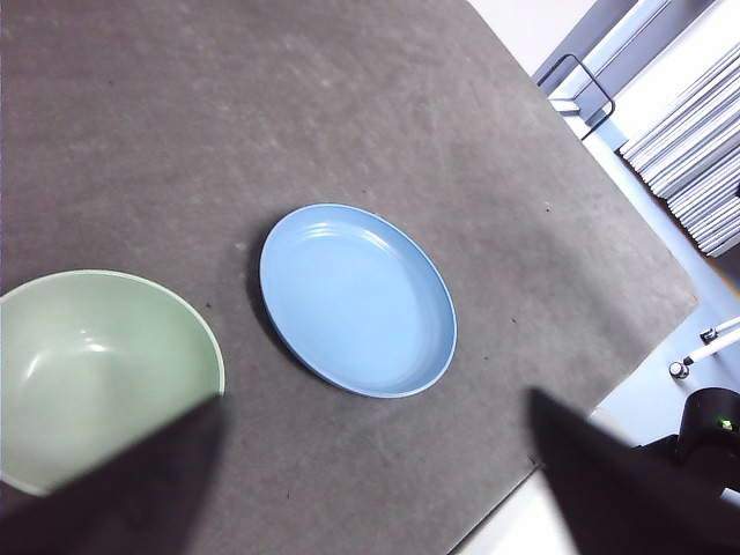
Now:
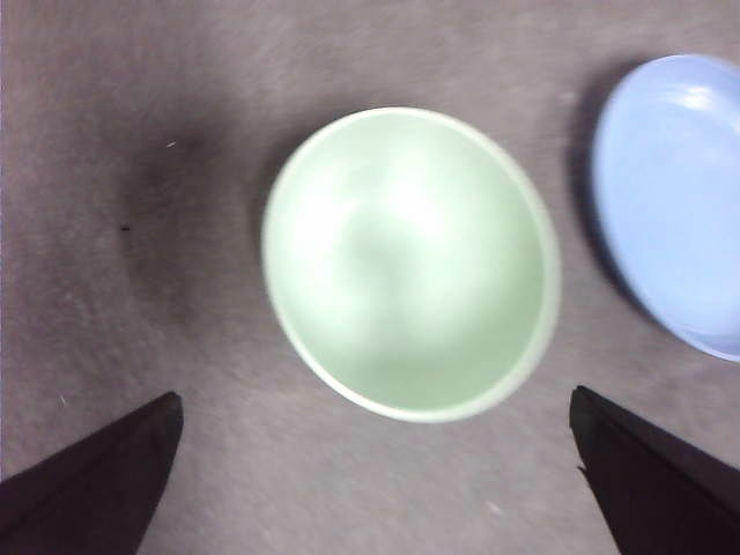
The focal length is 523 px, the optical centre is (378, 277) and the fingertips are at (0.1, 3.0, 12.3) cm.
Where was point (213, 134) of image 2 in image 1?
out of view
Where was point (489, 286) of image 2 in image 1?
[187, 391]
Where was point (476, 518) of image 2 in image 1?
out of view
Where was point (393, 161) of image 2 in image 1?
[87, 312]
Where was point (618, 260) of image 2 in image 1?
[294, 352]
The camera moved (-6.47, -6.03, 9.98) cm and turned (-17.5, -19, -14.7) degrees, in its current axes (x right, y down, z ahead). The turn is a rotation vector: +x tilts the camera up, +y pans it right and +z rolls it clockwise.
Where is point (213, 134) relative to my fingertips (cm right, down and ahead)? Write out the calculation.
Same point in image 1: out of view, so can't triangulate
Depth by eye ≈ 26.7 cm
Right of the camera = (x − centre x) × depth ÷ focal length = (213 − 378) × 26.7 ÷ 523 = -8.4 cm
Down from the camera = (y − centre y) × depth ÷ focal length = (134 − 277) × 26.7 ÷ 523 = -7.3 cm
From the fingertips = (right, down, depth) − fingertips = (-8.4, -7.3, 26.7) − (0.1, 3.0, 12.3) = (-8.5, -10.3, 14.4) cm
Between the fingers? no
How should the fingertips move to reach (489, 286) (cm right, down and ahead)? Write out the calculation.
Same point in image 1: (187, 391)
Lens distortion: small
Corrected for the turn = (187, 391) rotated by (17.5, 19, 14.7) degrees = (368, 201)
Shift in x = 368 − 489 = -121 px
Pixels from centre = 368 − 378 = -10 px
Depth = (focal length × move right − pixels from centre × move ahead) ÷ shift = (523 × (-6.47) − (-10) × 9.98) ÷ (-121) = (-3383.81 − (-99.8)) ÷ (-121) = -3284.01 ÷ (-121) = 27.1 cm
Right of the camera = (x − centre x) × depth ÷ focal length = (489 − 378) × 27.1 ÷ 523 = 5.8 cm
Down from the camera = (y − centre y) × depth ÷ focal length = (286 − 277) × 27.1 ÷ 523 = 0.5 cm
From the fingertips = (right, down, depth) − fingertips = (5.8, 0.5, 27.1) − (0.1, 3.0, 12.3) = (5.7, -2.5, 14.8) cm
Between the fingers? no
